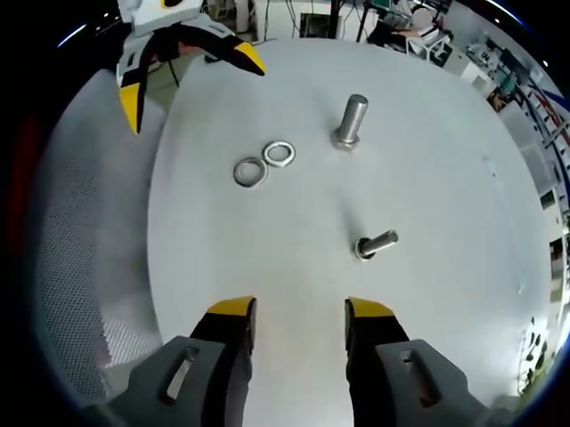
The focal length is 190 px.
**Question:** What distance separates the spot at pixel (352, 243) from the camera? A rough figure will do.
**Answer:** Approx. 17cm

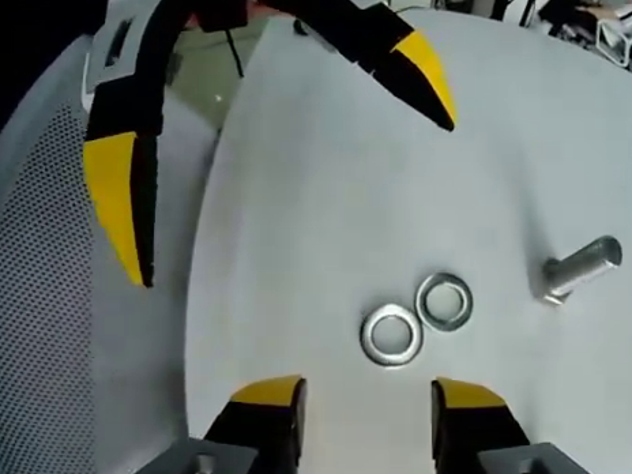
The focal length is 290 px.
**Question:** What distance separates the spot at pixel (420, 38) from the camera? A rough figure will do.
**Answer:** Approx. 11cm

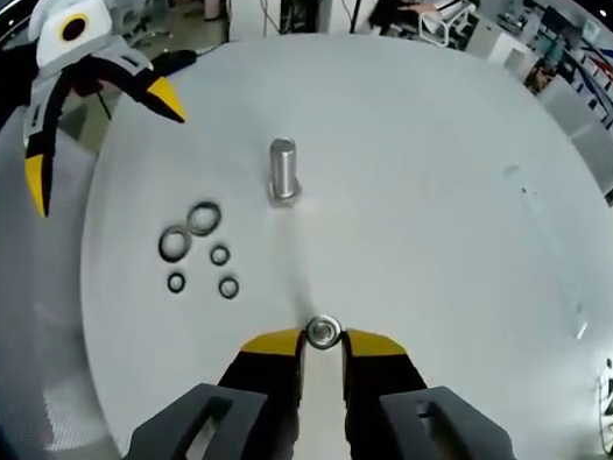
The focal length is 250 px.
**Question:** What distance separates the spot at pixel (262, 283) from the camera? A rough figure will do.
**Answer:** Approx. 19cm

